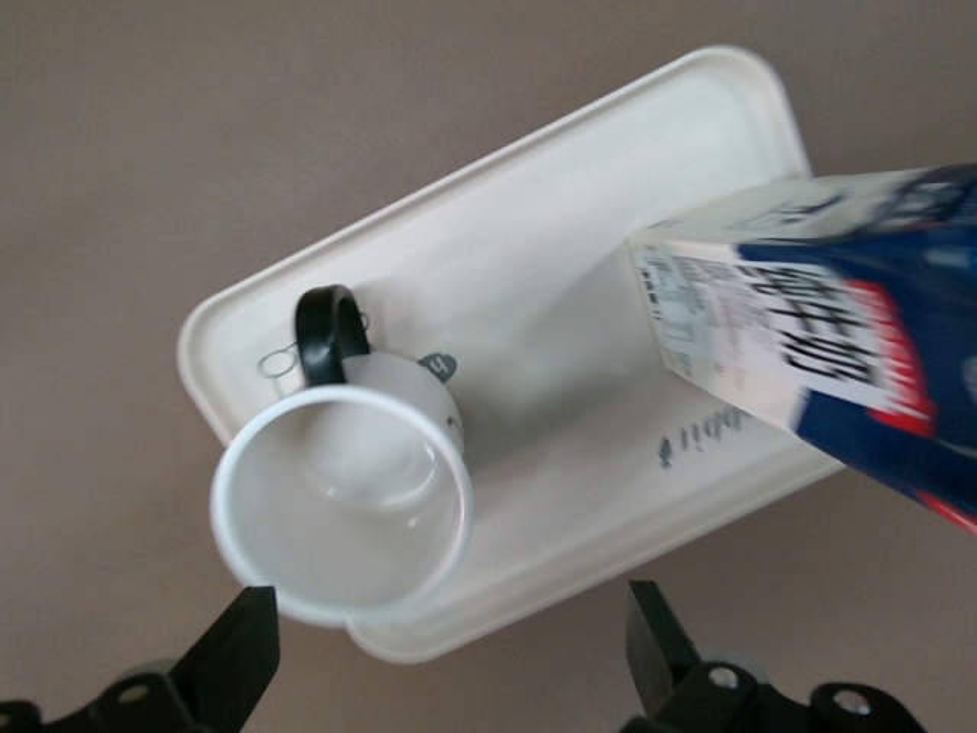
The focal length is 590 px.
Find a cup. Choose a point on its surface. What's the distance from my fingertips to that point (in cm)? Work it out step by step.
Where the fingertips would meet: pixel (456, 596), depth ~ 16.4 cm
Cup: pixel (341, 497), depth ~ 30.2 cm
Ahead = object depth - fingertip depth = 30.2 - 16.4 = 13.8 cm
Right of the fingertips ~ -6.7 cm
Down from the fingertips ~ 0.1 cm
Distance = sqrt(ahead**2 + right**2 + down**2) = sqrt(13.8**2 + (-6.7)**2 + 0.1**2) = 15.3 cm
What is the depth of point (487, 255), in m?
0.29
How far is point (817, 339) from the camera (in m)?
0.18
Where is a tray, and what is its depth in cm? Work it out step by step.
Location: (605, 461)
Edge pixels: (452, 174), (645, 560)
Size in the image = sqrt((645 - 452)**2 + (560 - 174)**2) = 432 px
Physical size ~ 22.7 cm
Depth = focal length * physical size / size in the image = 590 * 22.7 / 432 = 31.0 cm
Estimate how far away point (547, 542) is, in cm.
32.4
